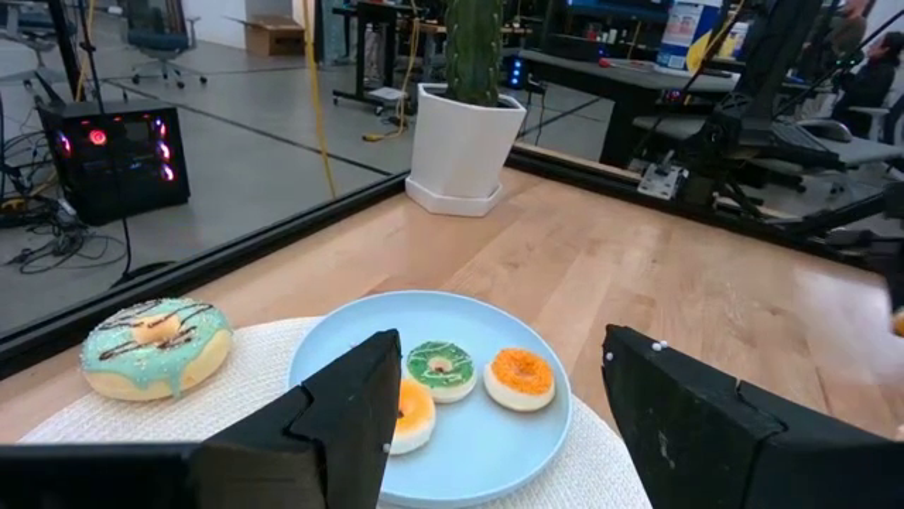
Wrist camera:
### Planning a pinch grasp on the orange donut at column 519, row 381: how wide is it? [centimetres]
Around 4.8 centimetres across.

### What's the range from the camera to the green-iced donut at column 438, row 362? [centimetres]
That's 32.2 centimetres.

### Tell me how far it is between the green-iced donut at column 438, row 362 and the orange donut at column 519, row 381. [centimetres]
It's about 5.7 centimetres.

